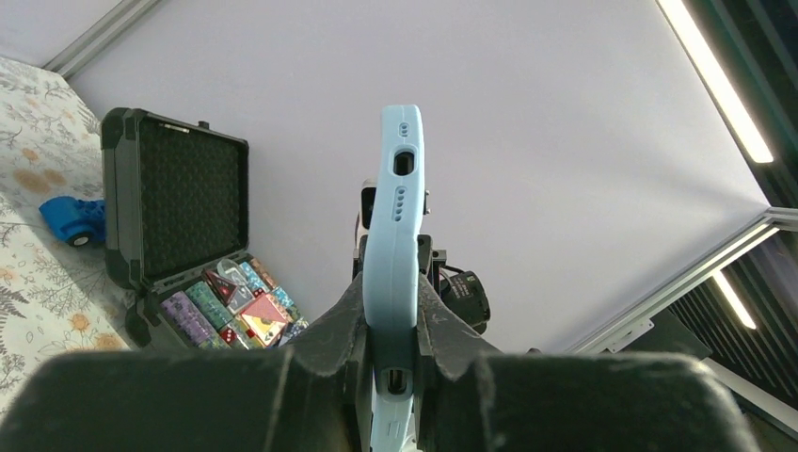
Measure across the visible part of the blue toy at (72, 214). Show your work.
Real span ≈ 6.0 cm
Edges: (72, 197), (72, 245)
Span in pixels = 245 − 197 = 48 px
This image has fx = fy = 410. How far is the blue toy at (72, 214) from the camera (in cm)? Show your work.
Depth = focal length × real span / span in pixels = 410 × 6.0 / 48 = 51.2 cm
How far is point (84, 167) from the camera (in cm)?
61.3
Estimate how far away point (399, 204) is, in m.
0.101
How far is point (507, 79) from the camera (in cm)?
75.2
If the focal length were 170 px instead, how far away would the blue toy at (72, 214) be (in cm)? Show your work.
Depth = focal length × real span / span in pixels = 170 × 6.0 / 48 = 21.2 cm
